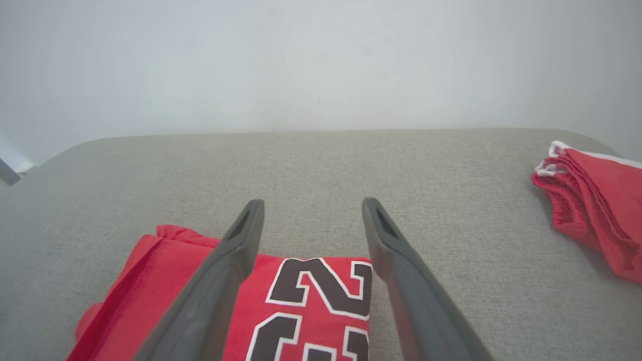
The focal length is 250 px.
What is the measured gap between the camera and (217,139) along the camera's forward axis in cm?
43.7

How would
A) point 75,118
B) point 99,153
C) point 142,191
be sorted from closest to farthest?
point 142,191 < point 99,153 < point 75,118

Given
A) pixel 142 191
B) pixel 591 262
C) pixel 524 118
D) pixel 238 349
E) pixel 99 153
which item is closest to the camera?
pixel 238 349

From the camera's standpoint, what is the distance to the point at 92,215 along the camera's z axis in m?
0.309

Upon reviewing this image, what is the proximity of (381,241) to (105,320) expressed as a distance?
0.214m

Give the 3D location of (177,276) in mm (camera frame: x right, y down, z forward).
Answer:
(-115, 63, 196)

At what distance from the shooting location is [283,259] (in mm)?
208

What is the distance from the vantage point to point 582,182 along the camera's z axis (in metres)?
0.225

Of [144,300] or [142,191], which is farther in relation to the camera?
[142,191]

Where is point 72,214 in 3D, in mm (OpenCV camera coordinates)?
(-329, 22, 315)

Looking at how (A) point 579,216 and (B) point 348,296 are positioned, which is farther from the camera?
(A) point 579,216

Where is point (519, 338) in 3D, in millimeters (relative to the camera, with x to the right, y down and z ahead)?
(149, 105, 177)

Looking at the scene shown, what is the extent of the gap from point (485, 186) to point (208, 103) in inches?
23.85

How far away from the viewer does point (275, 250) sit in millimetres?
246

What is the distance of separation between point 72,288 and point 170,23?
1.718 feet

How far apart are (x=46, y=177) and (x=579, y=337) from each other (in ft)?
2.364

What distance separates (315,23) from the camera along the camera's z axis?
464 millimetres

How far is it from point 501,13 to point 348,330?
564 millimetres

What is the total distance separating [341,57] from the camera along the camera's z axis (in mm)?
496

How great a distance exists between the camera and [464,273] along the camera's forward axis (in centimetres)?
21.4

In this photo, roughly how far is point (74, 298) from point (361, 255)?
285 millimetres

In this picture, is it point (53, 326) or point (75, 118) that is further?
point (75, 118)

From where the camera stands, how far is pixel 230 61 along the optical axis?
1.745 feet
